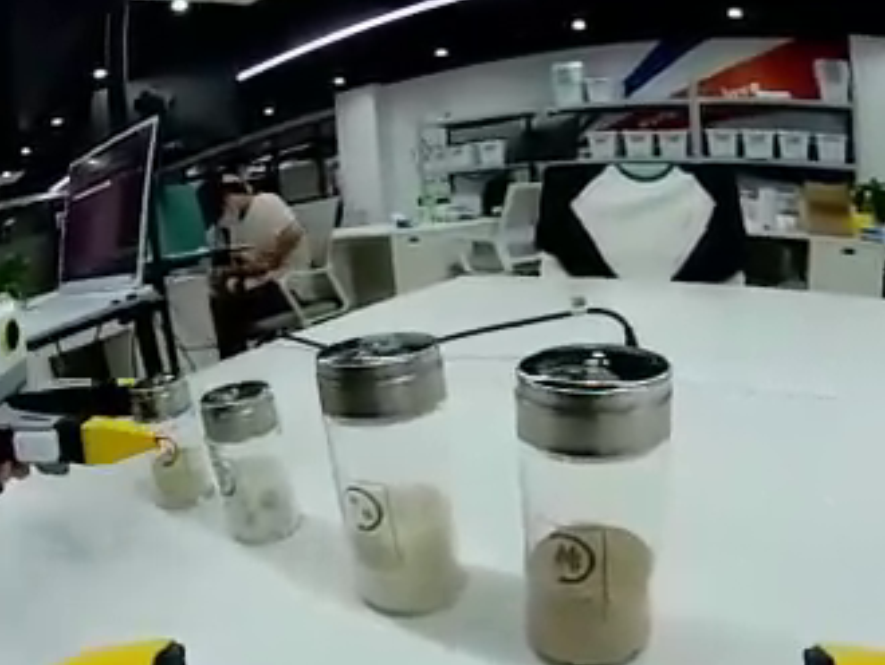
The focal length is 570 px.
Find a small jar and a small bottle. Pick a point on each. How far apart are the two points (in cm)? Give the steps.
Small jar: at (591, 400), depth ≈ 16.9 cm
Small bottle: at (240, 414), depth ≈ 28.4 cm
Offset in the image plane ≈ 16.6 cm
Depth offset = 28.4 − 16.9 = 11.5 cm
Total distance = √(offset in the image plane² + depth offset²) = √(16.6² + 11.5²) = 20.2 cm
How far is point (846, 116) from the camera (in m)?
3.706
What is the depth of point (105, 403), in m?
0.316
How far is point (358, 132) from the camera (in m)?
5.935
